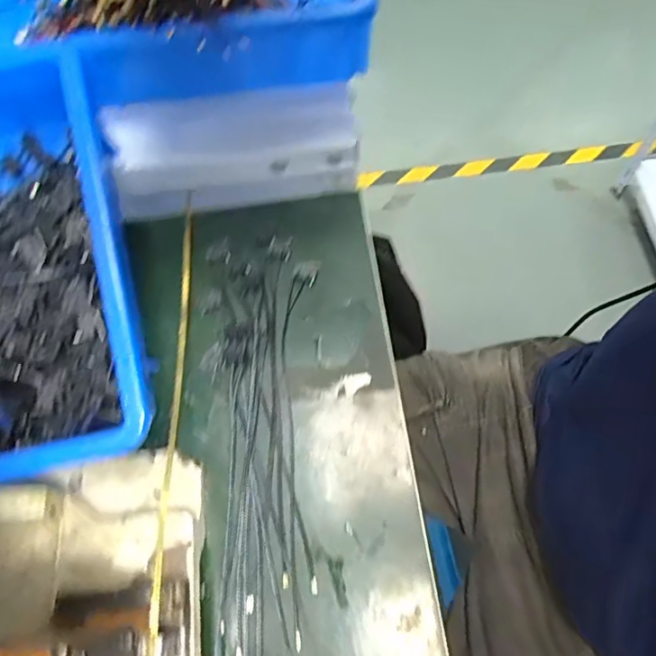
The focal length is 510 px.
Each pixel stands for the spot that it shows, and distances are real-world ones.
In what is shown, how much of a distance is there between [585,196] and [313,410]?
46.98 inches

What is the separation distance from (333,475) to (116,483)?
0.156 m

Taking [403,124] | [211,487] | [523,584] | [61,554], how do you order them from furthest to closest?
[403,124], [523,584], [211,487], [61,554]

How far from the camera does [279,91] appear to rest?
17.38 inches

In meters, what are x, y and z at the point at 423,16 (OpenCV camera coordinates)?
(0.239, -0.784, 1.291)

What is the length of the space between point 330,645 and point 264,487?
0.365 feet

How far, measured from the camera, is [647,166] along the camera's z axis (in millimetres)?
1173

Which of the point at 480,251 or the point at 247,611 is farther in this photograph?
the point at 480,251

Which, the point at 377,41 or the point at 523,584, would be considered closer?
the point at 523,584

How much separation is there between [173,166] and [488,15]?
3.953 ft

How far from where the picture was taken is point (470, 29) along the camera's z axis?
1333 millimetres

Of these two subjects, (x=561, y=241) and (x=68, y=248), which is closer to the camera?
(x=68, y=248)

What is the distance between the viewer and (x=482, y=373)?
0.588 metres

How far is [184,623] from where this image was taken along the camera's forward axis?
0.309 m

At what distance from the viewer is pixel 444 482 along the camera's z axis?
0.548 m

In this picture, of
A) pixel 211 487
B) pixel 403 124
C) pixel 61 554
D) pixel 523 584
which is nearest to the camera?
pixel 61 554

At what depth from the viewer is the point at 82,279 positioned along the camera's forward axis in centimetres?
36.8

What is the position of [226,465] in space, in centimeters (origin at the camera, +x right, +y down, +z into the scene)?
(-7.5, 10.2, 38.1)

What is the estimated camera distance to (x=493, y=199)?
134.5 centimetres

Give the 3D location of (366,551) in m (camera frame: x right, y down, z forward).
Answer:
(0.027, 0.157, 0.360)

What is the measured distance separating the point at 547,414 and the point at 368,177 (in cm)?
93.3

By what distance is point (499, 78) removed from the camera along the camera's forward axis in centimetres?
152.7

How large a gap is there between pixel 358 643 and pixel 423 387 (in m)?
0.283
